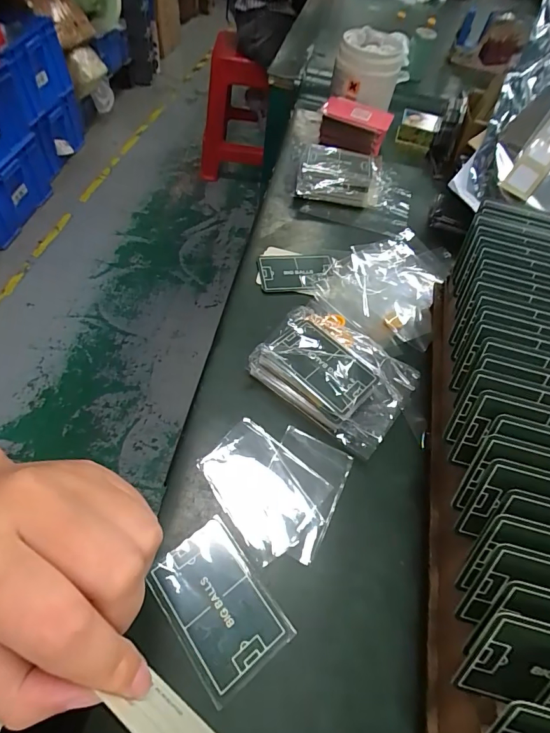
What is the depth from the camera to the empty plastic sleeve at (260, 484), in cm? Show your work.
Opposite edges: (232, 428), (307, 565)
True size across the view ≈ 11.5 cm
Apparent size = √((307 − 232)² + (565 − 428)²) = 156 px
Focal length ≈ 390 px
Depth = focal length × true size ÷ apparent size = 390 × 11.5 ÷ 156 = 28.8 cm
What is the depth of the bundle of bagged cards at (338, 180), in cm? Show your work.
Opposite edges: (298, 168), (382, 183)
True size across the view ≈ 10.9 cm
Apparent size = √((382 − 298)² + (183 − 168)²) = 85 px
Depth = focal length × true size ÷ apparent size = 390 × 10.9 ÷ 85 = 50.0 cm
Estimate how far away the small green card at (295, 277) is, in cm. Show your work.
Opposite edges: (257, 261), (332, 261)
True size across the view ≈ 8.0 cm
Apparent size = 332 − 257 = 75 px
Depth = focal length × true size ÷ apparent size = 390 × 8.0 ÷ 75 = 41.6 cm
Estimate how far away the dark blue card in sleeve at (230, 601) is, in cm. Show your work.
Opposite edges: (173, 549), (255, 673)
True size across the view ≈ 9.4 cm
Apparent size = √((255 − 173)² + (673 − 549)²) = 149 px
Depth = focal length × true size ÷ apparent size = 390 × 9.4 ÷ 149 = 24.6 cm
